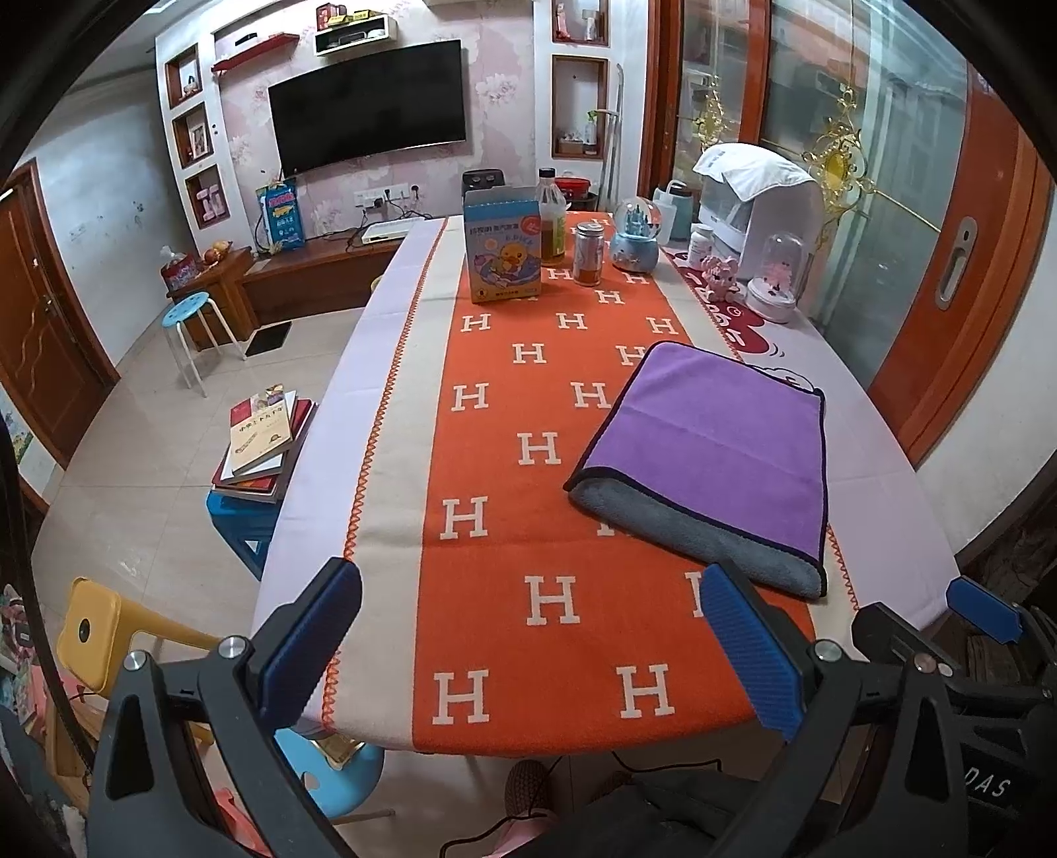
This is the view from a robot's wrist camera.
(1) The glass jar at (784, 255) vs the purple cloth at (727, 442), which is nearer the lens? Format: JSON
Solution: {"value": "purple cloth"}
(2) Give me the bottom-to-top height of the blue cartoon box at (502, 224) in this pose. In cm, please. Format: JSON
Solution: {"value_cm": 17.9}
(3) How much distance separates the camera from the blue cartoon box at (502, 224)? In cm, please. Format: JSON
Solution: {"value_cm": 55.8}
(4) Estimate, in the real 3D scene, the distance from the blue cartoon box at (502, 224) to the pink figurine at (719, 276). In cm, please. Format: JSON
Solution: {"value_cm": 40.5}
